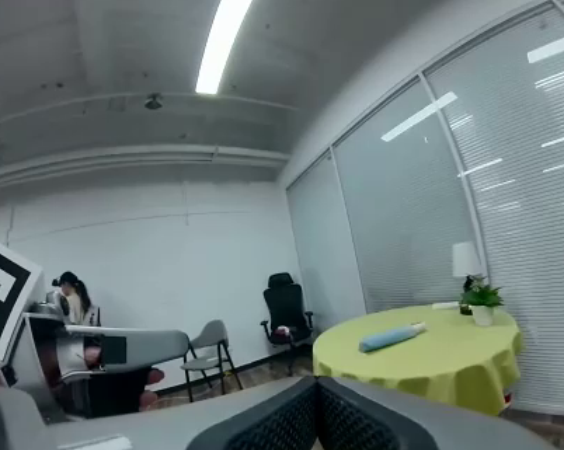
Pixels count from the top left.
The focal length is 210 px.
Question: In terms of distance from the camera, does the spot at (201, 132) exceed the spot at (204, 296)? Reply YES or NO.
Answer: YES

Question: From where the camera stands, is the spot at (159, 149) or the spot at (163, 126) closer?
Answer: the spot at (159, 149)

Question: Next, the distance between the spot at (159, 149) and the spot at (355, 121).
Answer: approx. 2.03 meters

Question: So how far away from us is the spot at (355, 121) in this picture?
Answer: approx. 1.82 meters

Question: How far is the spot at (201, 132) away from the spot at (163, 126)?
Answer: approx. 0.50 meters

